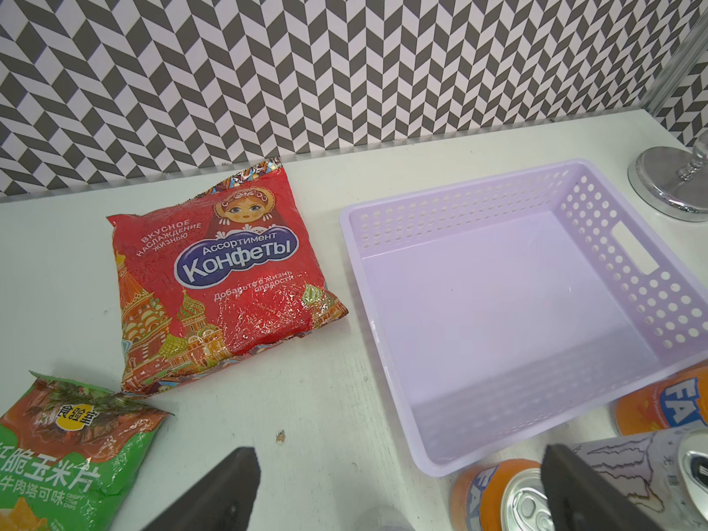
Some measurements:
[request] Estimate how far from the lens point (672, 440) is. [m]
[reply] 0.160
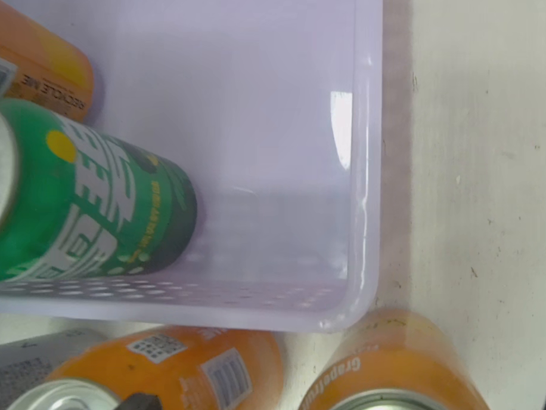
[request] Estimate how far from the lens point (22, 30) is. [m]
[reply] 0.223
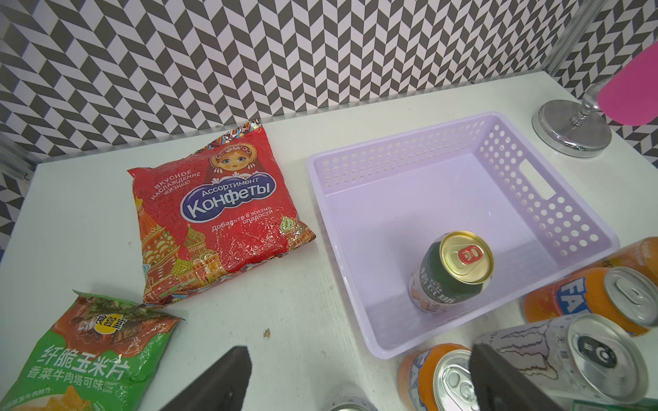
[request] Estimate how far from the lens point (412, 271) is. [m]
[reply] 0.339
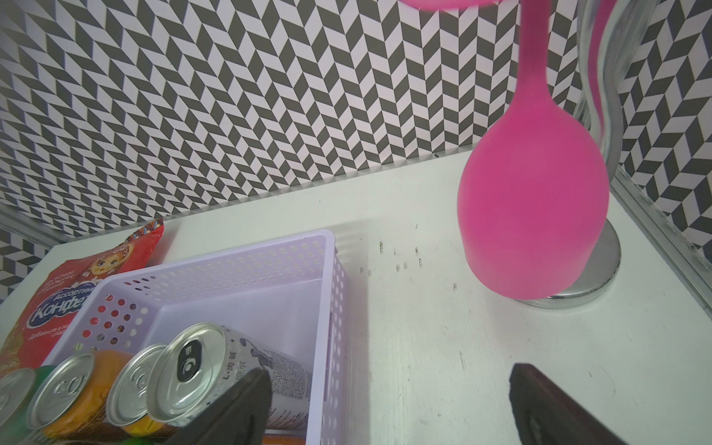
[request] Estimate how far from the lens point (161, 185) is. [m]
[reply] 0.498
